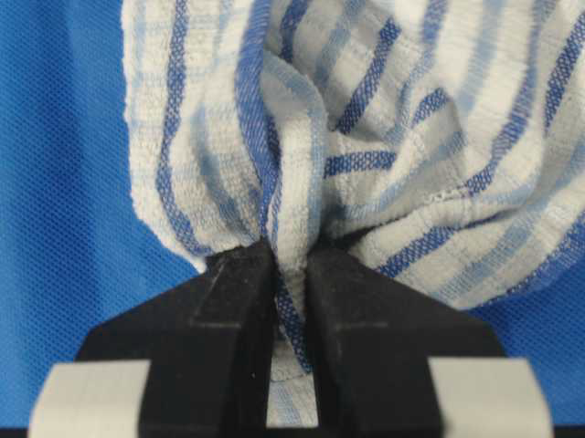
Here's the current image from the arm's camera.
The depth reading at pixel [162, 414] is 7.5 centimeters.
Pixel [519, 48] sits 14.5 centimeters from the camera.
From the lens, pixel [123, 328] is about 8.8 centimeters away.
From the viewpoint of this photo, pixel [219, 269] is 12.2 centimeters away.
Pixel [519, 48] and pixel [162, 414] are 12.1 centimeters apart.
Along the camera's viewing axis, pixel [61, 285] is 17.4 centimeters out.
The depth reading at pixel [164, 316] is 9.3 centimeters.
